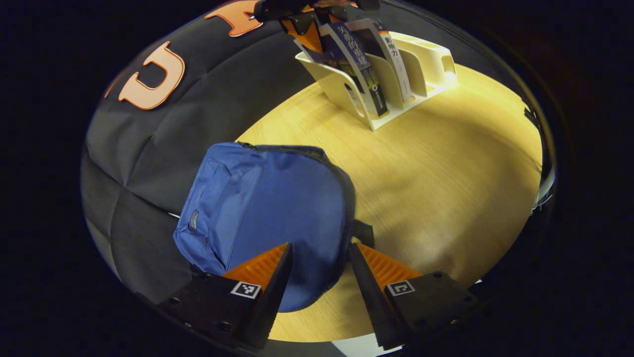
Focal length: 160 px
Estimate depth: the schoolbag at (268, 208).
Options: 208 millimetres | 138 millimetres | 92 millimetres
208 millimetres
Give the depth of the spot at (317, 282) relative to the camera.
Options: 297 millimetres | 62 millimetres | 136 millimetres | 648 millimetres
136 millimetres
What distance separates the spot at (223, 214) from the camera?
Options: 55 millimetres | 236 millimetres | 114 millimetres
236 millimetres
For this image, determine the depth of the spot at (192, 135).
Options: 793 millimetres | 470 millimetres
470 millimetres
Please tell me the depth of the spot at (424, 178) as seen from the camera.
Options: 190 millimetres | 348 millimetres
190 millimetres
